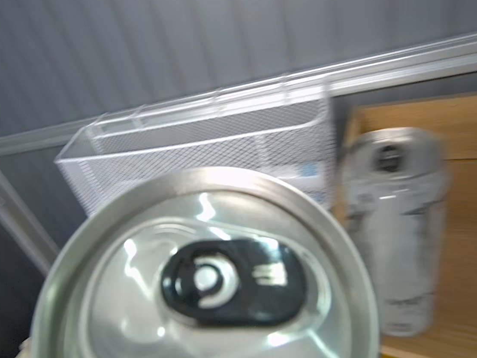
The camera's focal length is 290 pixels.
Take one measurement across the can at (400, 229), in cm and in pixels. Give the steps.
True size ≈ 14.8 cm
Opposite edges: (389, 128), (413, 335)
Size in pixels = √((413 - 389)² + (335 - 128)²) = 208 px
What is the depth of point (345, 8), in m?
0.332
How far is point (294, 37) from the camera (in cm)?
36.4
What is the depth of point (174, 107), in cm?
44.1
